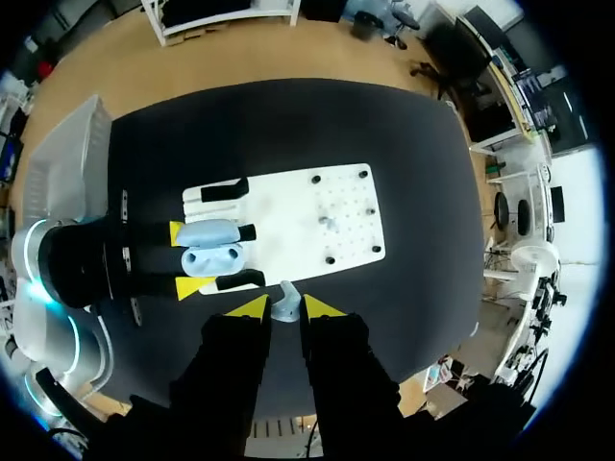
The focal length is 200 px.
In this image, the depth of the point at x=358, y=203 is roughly 31 centimeters.
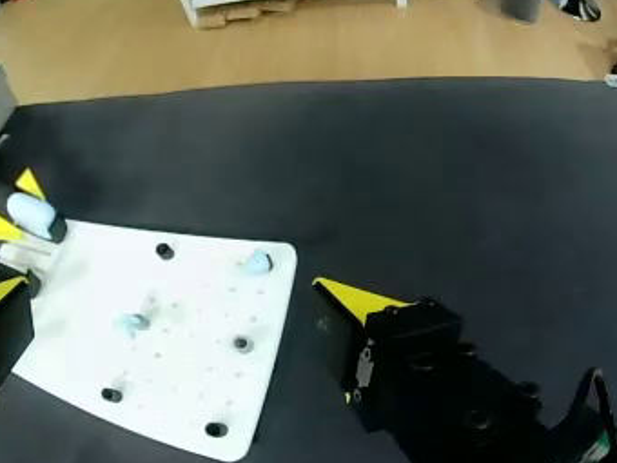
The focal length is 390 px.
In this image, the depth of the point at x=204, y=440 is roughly 22 centimeters.
